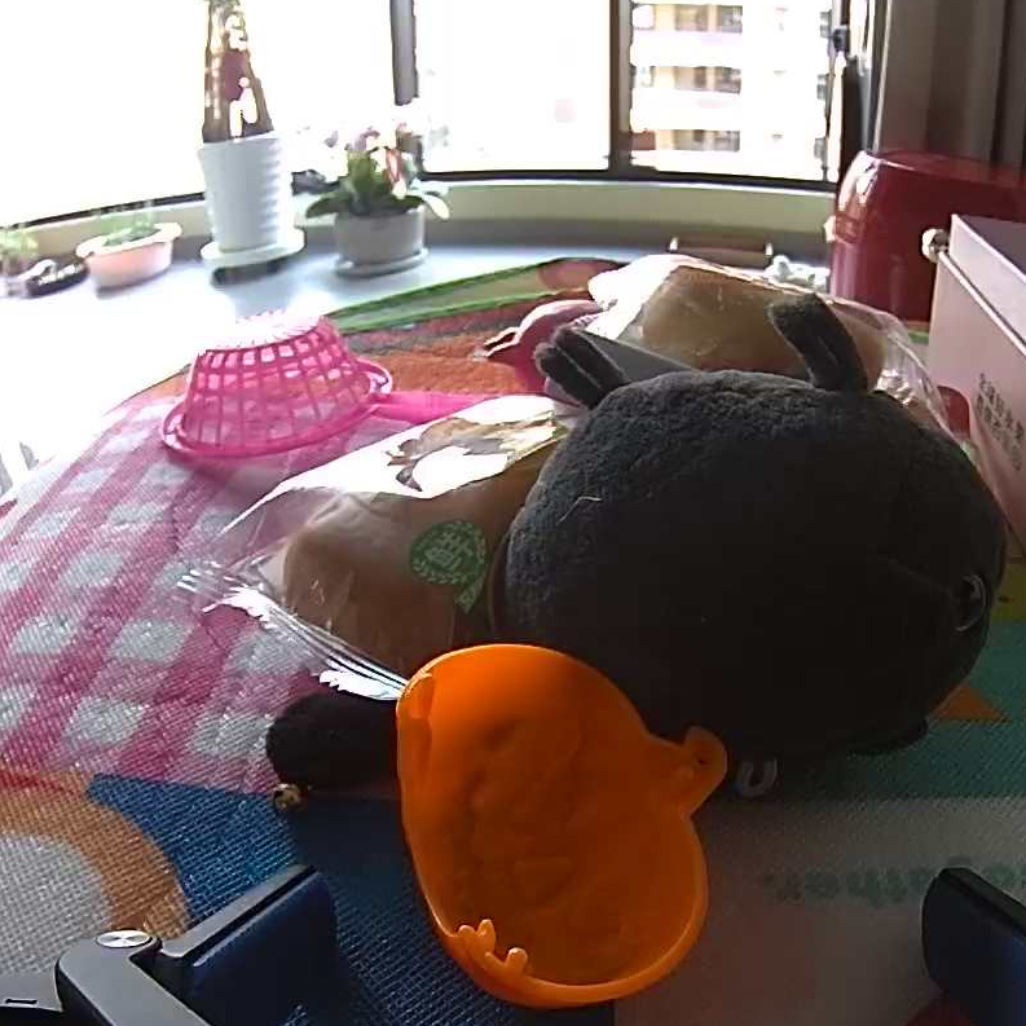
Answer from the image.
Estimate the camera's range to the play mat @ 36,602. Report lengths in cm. 22 cm.
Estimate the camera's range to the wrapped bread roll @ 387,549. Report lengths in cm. 19 cm.
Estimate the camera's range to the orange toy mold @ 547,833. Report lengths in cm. 15 cm.
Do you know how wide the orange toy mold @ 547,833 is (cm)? 5 cm.
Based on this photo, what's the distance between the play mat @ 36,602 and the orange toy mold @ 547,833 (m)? 0.17 m.
